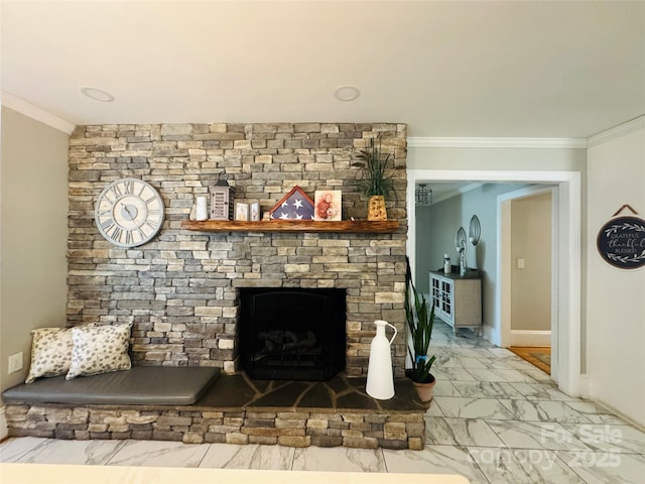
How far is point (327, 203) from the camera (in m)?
2.12
